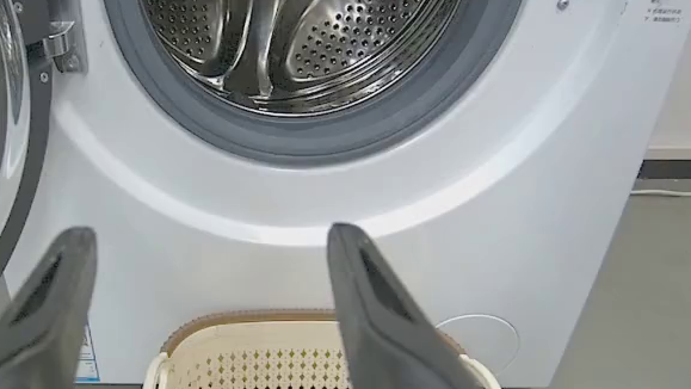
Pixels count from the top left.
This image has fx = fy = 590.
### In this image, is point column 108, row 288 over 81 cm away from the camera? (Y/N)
N.

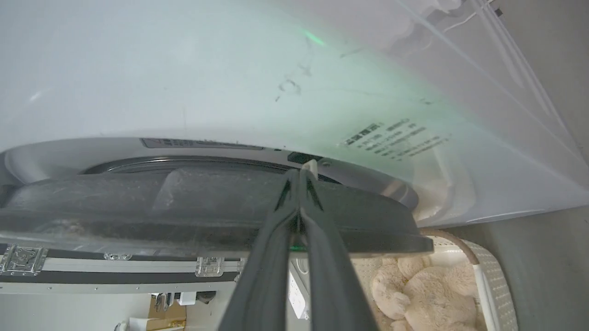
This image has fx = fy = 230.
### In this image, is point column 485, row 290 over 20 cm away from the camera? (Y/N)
Y.

